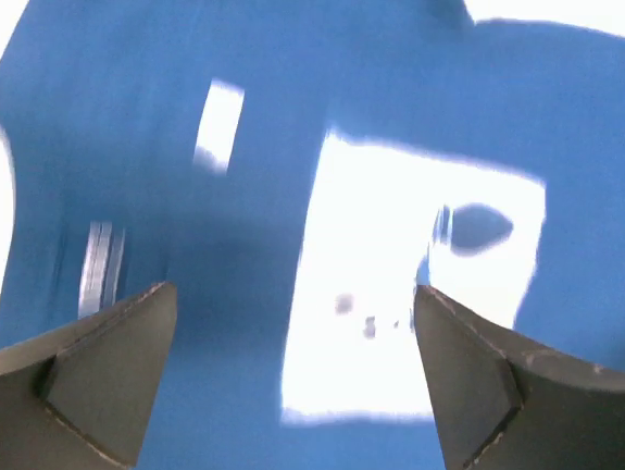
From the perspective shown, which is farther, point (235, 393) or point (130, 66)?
point (235, 393)

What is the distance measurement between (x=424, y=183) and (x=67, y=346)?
0.246 m

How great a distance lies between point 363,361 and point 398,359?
0.028 m

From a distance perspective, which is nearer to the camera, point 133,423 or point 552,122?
point 133,423

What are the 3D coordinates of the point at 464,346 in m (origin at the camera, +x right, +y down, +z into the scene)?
(0.036, 0.026, 0.099)

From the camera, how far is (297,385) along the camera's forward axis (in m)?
0.296

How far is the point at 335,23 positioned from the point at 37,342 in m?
0.227

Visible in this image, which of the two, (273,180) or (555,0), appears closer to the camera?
(273,180)

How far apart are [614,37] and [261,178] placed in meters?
0.276

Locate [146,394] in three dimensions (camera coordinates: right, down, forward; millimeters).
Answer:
(-49, 47, 123)

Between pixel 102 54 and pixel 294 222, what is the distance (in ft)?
0.450

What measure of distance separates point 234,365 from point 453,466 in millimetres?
194

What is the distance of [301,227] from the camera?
0.271m

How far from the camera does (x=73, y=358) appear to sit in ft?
0.281

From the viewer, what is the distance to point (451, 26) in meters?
0.271

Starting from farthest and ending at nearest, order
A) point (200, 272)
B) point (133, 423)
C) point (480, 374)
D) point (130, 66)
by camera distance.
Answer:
point (200, 272) → point (130, 66) → point (133, 423) → point (480, 374)

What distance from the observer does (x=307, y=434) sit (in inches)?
12.11

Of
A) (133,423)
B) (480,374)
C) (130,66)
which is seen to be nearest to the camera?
(480,374)

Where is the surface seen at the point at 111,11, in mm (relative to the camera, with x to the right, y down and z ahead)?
(-101, -112, 214)

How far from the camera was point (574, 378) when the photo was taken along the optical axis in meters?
0.068

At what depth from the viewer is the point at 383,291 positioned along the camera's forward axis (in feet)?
0.982

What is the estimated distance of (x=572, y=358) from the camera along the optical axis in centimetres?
8.4

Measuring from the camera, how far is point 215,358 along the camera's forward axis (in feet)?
0.896
